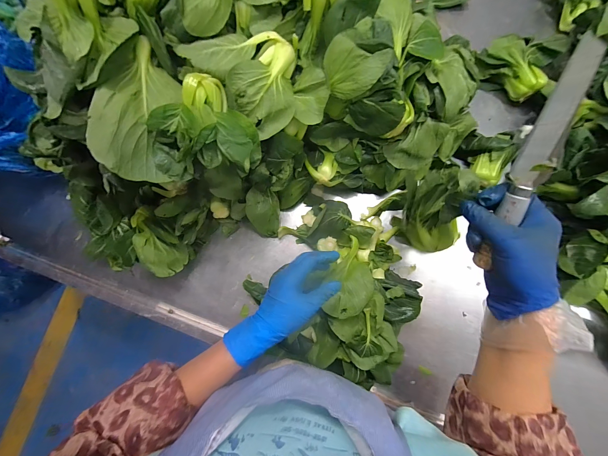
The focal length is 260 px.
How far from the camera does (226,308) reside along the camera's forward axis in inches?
19.37

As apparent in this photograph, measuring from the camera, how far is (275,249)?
49.4cm

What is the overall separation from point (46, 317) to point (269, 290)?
1756mm

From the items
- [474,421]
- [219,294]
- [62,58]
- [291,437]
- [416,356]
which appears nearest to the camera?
[291,437]

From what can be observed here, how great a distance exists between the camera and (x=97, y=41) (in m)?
0.349

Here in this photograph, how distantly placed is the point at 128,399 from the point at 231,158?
28.9cm

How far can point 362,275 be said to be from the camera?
41.7 centimetres

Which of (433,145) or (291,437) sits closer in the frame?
(291,437)

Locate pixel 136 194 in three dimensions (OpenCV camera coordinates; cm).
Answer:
(-31.1, -6.2, 49.1)

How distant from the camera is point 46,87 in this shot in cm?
33.3

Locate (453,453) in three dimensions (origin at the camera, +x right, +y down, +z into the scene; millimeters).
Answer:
(138, 209, 245)

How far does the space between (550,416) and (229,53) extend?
525 millimetres

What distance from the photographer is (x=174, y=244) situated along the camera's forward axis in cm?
46.6

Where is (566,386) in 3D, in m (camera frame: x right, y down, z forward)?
(0.478, 0.290, 0.481)

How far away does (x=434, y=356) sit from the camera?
0.440 metres

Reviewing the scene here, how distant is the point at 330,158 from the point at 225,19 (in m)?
0.226

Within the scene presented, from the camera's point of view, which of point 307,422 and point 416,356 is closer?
point 307,422

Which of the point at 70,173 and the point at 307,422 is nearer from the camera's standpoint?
the point at 307,422

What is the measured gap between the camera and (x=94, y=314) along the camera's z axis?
137.1 cm

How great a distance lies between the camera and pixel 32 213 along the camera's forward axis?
0.555m

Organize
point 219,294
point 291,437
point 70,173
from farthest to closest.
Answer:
point 219,294
point 70,173
point 291,437

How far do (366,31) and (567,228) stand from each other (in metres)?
0.431
